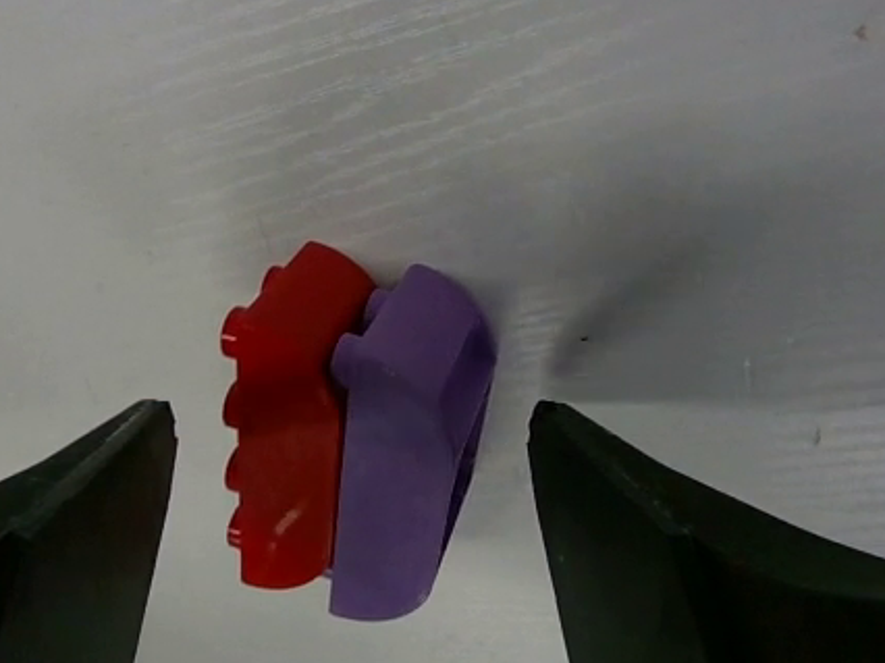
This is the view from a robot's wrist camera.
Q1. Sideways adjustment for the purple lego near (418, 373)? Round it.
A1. 1 centimetre to the right

